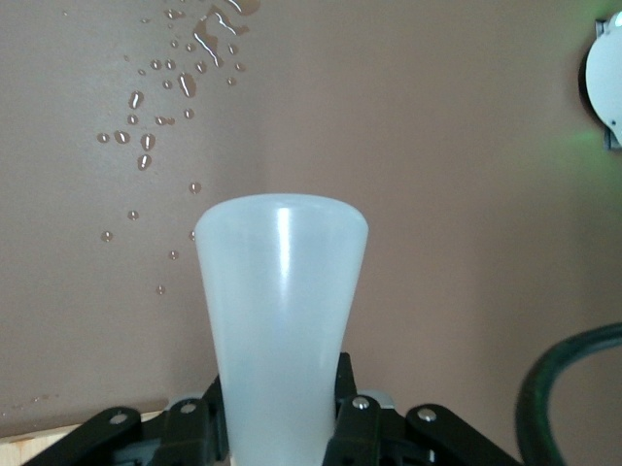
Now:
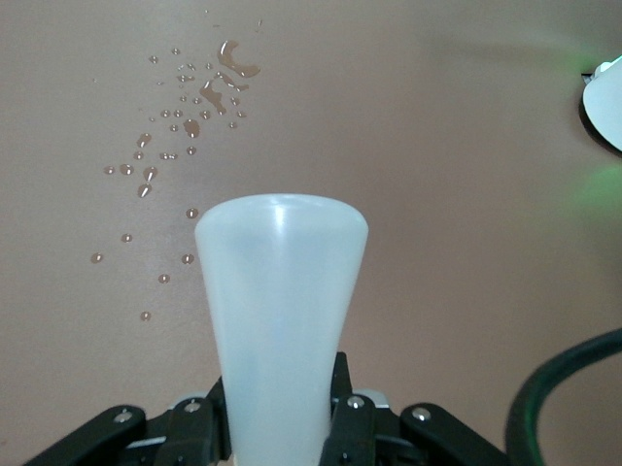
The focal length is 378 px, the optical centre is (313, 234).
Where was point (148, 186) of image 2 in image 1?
[147, 157]
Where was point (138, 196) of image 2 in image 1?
[139, 169]
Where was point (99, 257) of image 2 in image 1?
[108, 235]
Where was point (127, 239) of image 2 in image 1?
[134, 216]
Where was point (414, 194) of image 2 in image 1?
[407, 164]
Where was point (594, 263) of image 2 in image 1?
[545, 231]
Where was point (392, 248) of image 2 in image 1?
[380, 219]
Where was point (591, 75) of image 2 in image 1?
[605, 23]
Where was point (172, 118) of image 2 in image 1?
[164, 71]
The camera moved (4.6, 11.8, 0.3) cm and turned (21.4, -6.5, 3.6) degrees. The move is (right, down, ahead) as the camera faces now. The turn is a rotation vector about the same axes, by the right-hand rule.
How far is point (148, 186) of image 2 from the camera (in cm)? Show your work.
Same point in image 1: (147, 157)
Lens distortion: small
Without the rotation = (147, 157) rotated by (-21.4, 6.5, -3.6) degrees = (196, 309)
Parallax in y = 309 - 186 = 123 px
Pixels from centre = 309 - 234 = 75 px
Depth = (focal length · move down - pixels from centre · move ahead) / parallax = (378 · 11.8 - 75 · 0.3) / 123 = (4460.4 - 22.5) / 123 = 4437.9 / 123 = 36.1 cm
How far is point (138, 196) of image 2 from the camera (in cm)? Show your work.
Same point in image 1: (139, 169)
Lens distortion: small
Without the rotation = (139, 169) rotated by (-21.4, 6.5, -3.6) degrees = (188, 321)
Parallax in y = 321 - 196 = 125 px
Pixels from centre = 321 - 234 = 87 px
Depth = (focal length · move down - pixels from centre · move ahead) / parallax = (378 · 11.8 - 87 · 0.3) / 125 = (4460.4 - 26.1) / 125 = 4434.3 / 125 = 35.5 cm
